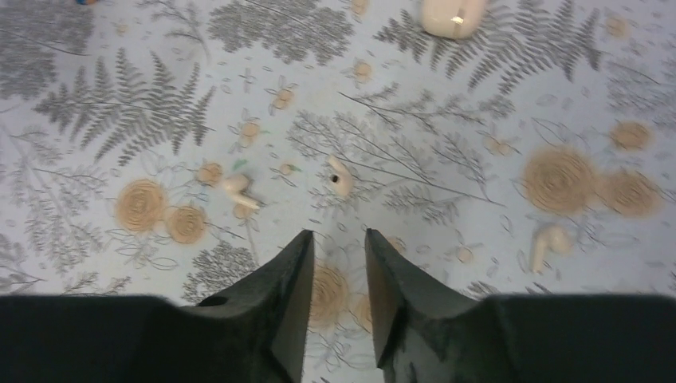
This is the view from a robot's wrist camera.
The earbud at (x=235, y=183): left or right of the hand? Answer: I'm going with left.
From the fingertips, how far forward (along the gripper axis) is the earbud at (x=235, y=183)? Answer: Roughly 7.5cm.
